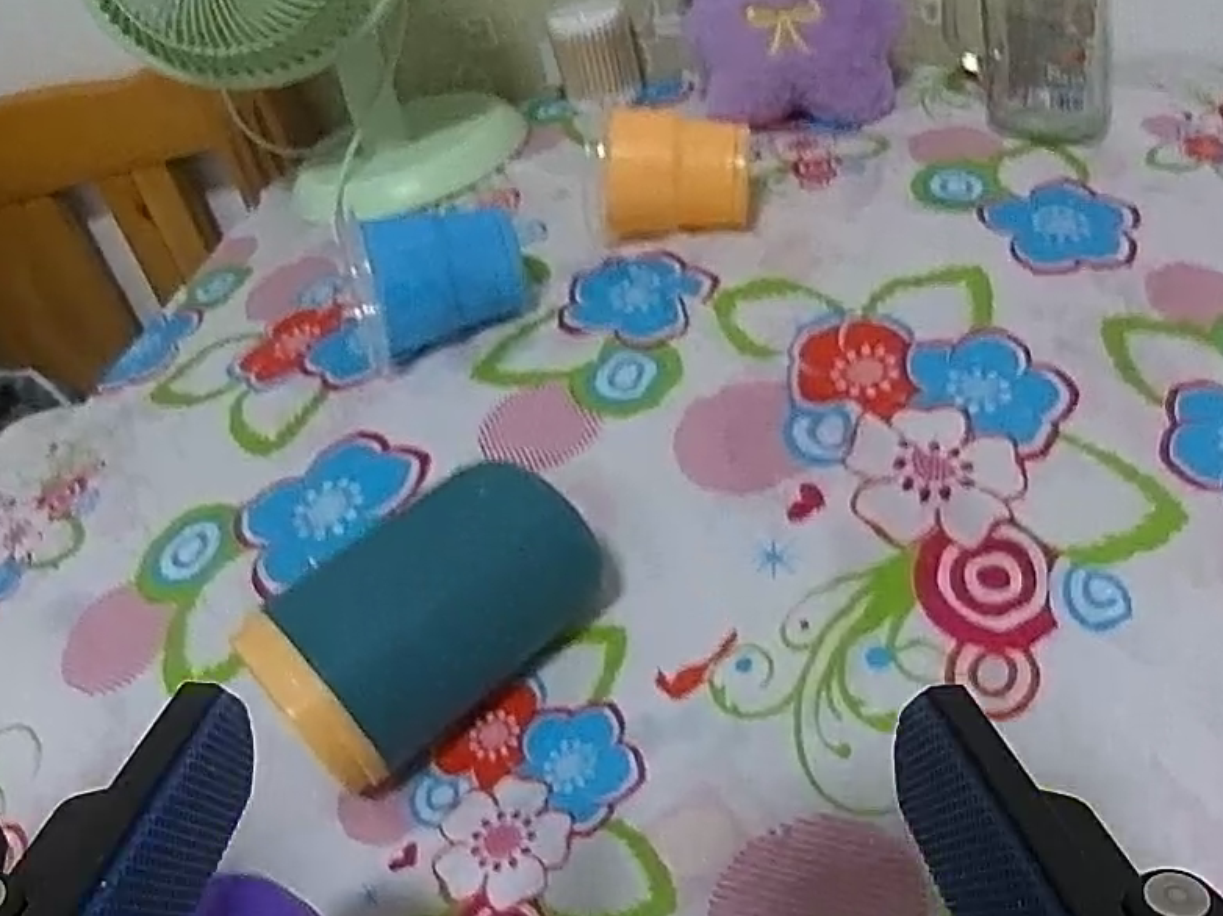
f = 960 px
> Does the blue cup at <443, 279> have a width below 4cm? Reply YES or NO.
NO
> Toward which side of the frame must the blue cup at <443, 279> be moved to get to the orange cup at <677, 172>? Say left or right.
Right
> In terms of width, is the orange cup at <677, 172> larger than 10cm? Reply YES or NO.
NO
